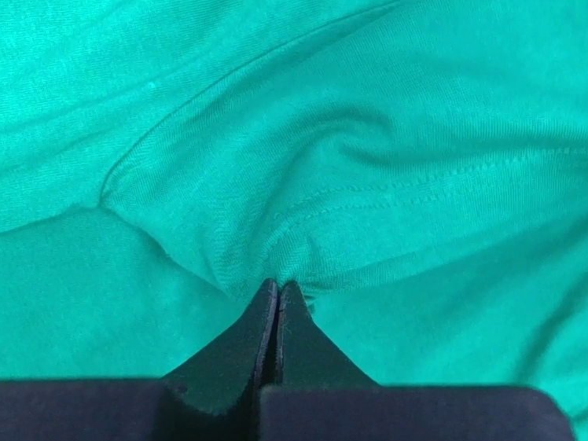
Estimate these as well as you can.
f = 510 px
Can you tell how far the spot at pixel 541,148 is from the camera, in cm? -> 18.3 cm
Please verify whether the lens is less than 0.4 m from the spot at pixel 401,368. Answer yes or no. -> Yes
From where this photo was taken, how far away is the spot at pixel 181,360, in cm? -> 19.4 cm
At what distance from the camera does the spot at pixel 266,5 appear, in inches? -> 7.0 in
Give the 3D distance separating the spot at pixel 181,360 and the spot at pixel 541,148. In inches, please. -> 6.1 in
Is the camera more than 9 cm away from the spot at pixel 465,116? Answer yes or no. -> Yes
